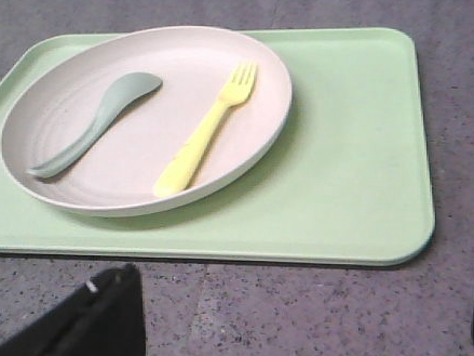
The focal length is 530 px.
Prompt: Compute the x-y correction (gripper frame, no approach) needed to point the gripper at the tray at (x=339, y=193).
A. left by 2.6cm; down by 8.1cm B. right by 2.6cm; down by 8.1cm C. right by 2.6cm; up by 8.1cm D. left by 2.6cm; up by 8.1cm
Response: B

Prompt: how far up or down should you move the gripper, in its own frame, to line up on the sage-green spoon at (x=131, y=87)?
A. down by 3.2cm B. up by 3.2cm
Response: A

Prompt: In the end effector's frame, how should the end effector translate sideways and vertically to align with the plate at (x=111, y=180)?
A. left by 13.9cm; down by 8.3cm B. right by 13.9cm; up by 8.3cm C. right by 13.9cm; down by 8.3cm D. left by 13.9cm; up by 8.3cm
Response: A

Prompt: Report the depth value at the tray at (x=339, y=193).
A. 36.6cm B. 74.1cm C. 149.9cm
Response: A

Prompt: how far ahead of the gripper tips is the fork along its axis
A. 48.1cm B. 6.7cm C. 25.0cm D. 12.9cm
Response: C

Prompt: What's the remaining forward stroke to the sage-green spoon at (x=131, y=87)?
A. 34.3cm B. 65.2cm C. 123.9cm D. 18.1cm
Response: A

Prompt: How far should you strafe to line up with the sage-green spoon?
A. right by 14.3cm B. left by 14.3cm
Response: B

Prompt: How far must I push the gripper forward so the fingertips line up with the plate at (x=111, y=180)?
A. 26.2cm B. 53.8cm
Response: A

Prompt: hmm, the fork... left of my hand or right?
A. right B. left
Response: B

